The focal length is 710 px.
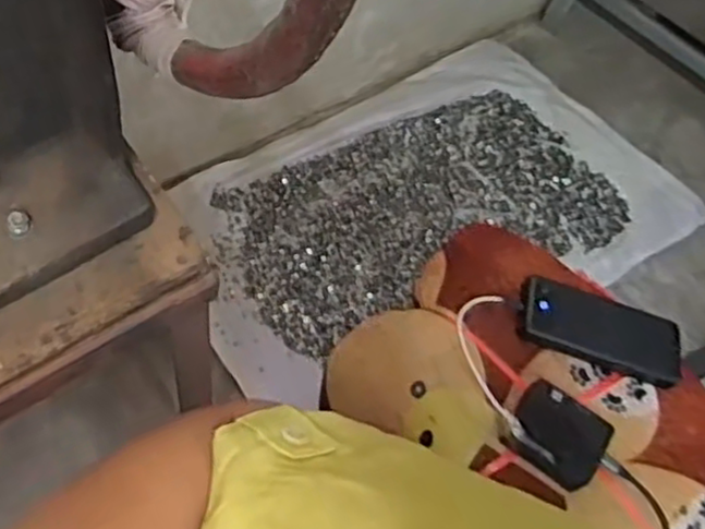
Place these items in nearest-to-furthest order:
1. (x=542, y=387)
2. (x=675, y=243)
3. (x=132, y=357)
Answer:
(x=542, y=387)
(x=132, y=357)
(x=675, y=243)

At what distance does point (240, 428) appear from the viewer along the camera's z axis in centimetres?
31.8

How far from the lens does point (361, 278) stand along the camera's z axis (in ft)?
4.428

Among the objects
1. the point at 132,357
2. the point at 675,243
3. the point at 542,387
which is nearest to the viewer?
the point at 542,387

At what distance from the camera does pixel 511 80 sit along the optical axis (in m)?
1.668

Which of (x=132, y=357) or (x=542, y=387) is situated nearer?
(x=542, y=387)

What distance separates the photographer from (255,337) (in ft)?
4.091

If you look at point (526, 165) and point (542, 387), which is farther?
point (526, 165)

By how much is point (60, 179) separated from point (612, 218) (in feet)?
4.093

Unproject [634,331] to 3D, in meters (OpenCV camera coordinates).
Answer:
(0.280, 0.059, 0.881)

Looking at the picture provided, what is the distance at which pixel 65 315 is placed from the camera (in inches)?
18.56

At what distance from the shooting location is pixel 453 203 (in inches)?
58.27

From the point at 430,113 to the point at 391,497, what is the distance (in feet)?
4.441

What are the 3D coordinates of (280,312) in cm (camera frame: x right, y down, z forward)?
(-13.7, 8.0, 128.1)

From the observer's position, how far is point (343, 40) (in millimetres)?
1393

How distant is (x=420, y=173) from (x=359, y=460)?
123.4cm

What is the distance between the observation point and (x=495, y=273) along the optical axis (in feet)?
2.902

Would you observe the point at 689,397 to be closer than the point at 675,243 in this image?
Yes

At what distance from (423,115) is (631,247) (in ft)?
1.460

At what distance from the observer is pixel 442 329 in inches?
33.45

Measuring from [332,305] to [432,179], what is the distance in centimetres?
36.4

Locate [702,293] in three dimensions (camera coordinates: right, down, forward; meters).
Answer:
(0.583, 0.032, 1.487)

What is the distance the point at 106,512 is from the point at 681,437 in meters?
0.692
